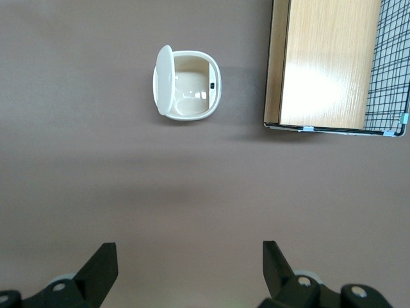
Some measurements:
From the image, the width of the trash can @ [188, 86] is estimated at 13cm.
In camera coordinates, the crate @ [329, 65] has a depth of 44cm.
